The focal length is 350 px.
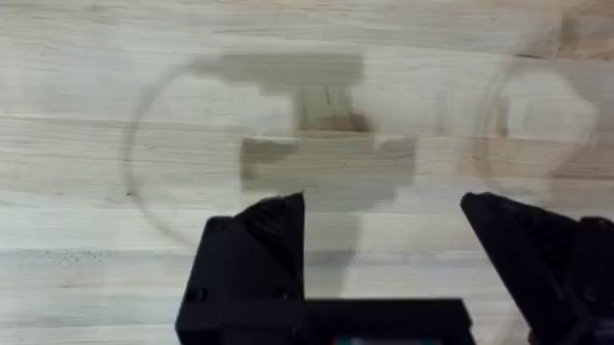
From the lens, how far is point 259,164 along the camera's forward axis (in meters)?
0.377

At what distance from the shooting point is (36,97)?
34.1 cm

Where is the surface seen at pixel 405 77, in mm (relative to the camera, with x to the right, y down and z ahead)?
(108, -106, 374)

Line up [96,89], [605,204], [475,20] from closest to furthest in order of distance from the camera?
1. [96,89]
2. [475,20]
3. [605,204]

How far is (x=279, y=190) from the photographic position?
0.384 metres

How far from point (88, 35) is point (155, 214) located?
186 mm

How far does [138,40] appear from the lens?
34.0 centimetres

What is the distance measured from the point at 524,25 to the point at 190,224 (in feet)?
1.381

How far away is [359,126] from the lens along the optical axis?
37.9 centimetres

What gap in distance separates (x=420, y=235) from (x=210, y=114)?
27.5 centimetres

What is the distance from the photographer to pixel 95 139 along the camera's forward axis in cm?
35.4

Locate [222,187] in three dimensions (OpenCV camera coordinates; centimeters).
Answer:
(-8.9, 1.2, 37.7)

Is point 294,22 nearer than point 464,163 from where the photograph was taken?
Yes

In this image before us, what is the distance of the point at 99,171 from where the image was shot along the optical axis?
0.361 m

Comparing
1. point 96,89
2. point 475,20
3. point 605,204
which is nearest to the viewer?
point 96,89

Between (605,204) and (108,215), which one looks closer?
(108,215)

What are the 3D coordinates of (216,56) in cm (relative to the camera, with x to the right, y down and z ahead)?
(-8.8, -12.0, 35.0)

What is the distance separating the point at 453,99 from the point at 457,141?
47mm

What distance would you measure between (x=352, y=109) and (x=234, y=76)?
12.8 cm

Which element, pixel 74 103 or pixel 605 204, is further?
pixel 605 204

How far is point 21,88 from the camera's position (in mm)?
338

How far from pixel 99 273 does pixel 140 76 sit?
21.8cm

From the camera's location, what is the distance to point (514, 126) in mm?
398
